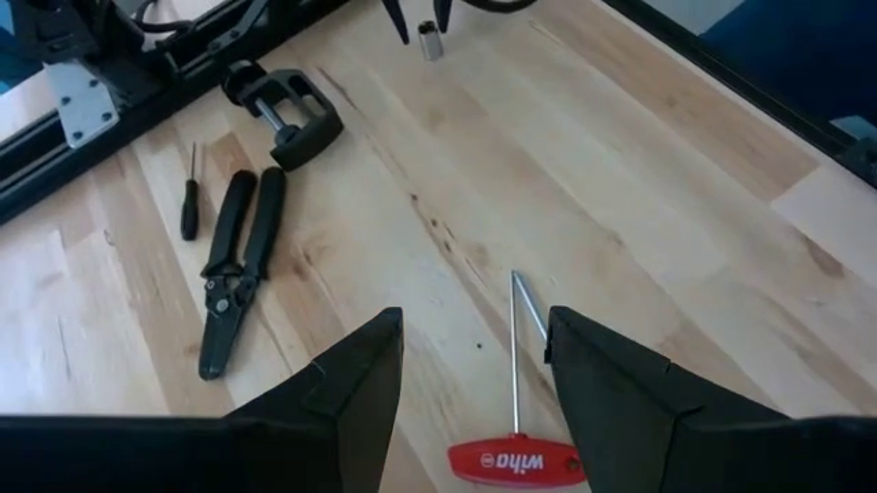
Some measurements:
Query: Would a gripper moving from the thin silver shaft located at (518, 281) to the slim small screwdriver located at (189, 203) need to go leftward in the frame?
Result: Yes.
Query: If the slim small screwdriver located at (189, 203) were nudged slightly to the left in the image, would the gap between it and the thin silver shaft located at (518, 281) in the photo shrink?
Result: No.
